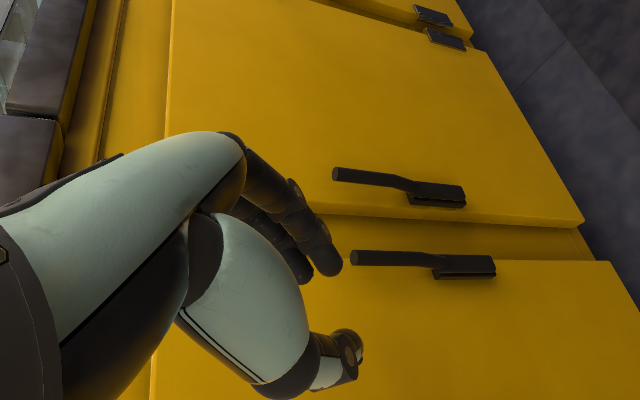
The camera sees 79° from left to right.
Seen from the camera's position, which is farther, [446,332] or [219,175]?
[446,332]

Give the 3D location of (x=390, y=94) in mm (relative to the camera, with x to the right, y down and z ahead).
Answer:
(115, -172, 638)

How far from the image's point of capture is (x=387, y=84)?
65.1 cm

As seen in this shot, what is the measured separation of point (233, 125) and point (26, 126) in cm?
20.2

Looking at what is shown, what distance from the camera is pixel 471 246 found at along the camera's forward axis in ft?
1.829

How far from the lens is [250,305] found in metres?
0.090

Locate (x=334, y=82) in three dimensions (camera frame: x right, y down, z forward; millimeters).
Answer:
(22, -180, 598)

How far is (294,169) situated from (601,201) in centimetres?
67.4

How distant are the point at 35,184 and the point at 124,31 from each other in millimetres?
296

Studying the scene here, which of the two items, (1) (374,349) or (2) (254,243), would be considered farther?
(1) (374,349)

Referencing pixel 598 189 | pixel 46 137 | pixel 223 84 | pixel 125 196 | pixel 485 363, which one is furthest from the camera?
pixel 598 189

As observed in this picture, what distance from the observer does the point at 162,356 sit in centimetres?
31.0

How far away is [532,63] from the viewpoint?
3.120ft

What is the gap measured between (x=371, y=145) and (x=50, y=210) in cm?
50.3

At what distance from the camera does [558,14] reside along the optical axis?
2.943ft

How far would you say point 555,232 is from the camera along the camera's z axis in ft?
2.141

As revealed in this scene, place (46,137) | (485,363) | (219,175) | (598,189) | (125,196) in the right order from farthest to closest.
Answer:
1. (598,189)
2. (485,363)
3. (46,137)
4. (219,175)
5. (125,196)

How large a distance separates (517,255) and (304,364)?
0.564 meters

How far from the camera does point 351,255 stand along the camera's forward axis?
0.395 m

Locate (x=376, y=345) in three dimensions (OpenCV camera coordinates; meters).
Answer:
(0.056, 0.144, 0.385)

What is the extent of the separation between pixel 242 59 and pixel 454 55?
0.477 meters

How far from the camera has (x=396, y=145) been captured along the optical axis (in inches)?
22.47

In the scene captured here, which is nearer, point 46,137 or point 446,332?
point 46,137
